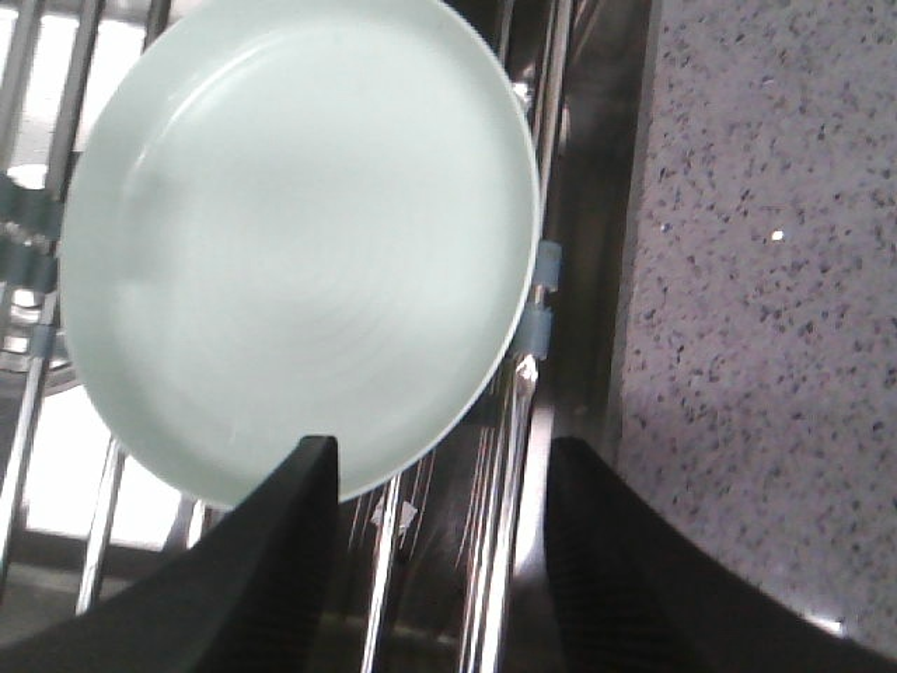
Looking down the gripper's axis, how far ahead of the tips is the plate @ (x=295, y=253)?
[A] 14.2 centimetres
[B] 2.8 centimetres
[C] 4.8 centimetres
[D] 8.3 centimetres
A
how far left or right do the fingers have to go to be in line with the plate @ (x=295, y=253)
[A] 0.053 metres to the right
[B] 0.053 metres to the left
B
